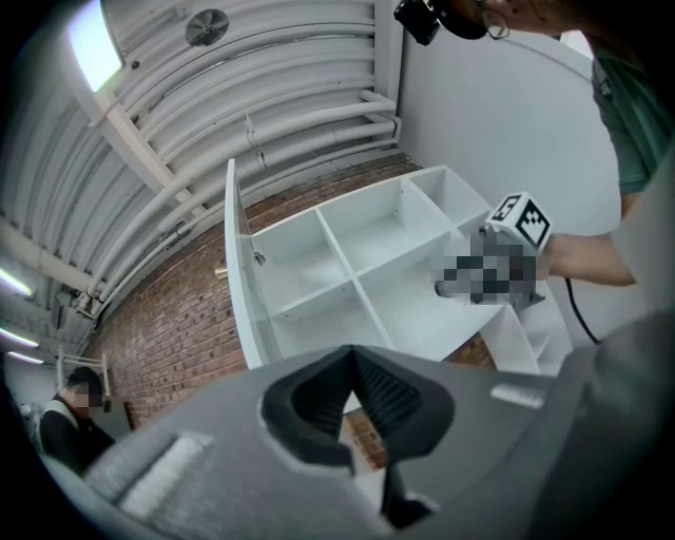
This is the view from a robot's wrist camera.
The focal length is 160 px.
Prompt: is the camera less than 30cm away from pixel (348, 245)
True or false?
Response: False.

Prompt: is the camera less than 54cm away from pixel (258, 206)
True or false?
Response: False.

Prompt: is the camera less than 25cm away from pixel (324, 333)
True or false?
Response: False.

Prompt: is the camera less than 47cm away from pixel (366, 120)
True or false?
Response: False.

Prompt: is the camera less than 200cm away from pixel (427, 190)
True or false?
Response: True.

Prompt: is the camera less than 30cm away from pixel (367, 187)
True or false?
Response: False.

